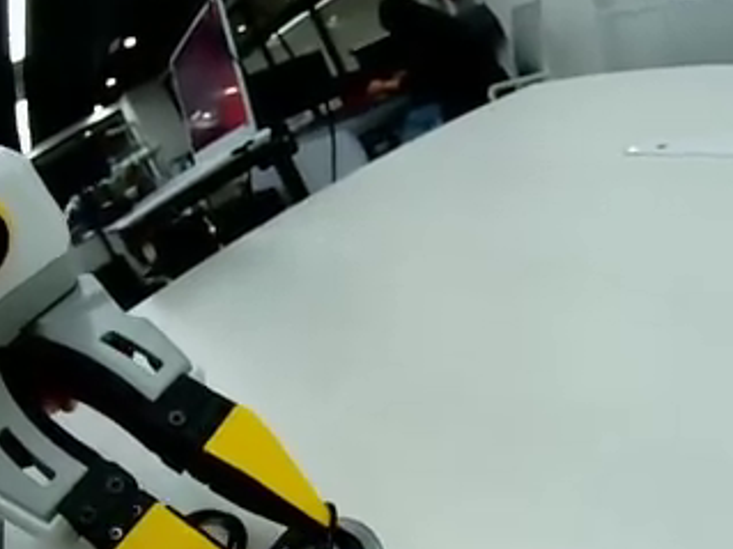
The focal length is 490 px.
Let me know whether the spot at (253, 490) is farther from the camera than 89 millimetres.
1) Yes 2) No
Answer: 1)
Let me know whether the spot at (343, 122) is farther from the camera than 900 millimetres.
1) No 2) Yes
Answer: 2)
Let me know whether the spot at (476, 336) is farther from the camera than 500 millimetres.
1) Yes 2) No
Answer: 2)
